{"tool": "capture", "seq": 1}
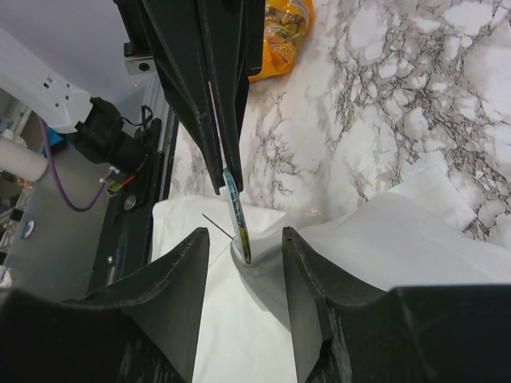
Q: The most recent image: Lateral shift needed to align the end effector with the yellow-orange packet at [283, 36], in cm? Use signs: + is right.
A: +4.8
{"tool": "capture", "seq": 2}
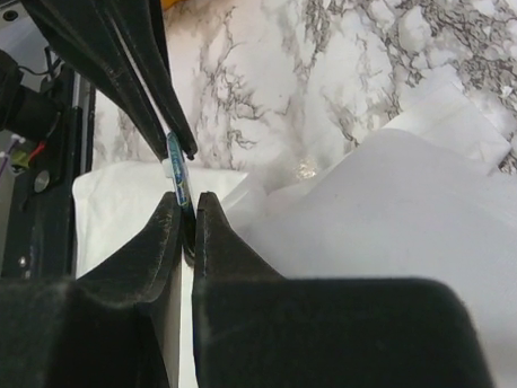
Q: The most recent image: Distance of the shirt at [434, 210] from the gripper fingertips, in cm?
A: 19.2
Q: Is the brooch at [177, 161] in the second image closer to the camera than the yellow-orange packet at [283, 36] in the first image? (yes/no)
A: yes
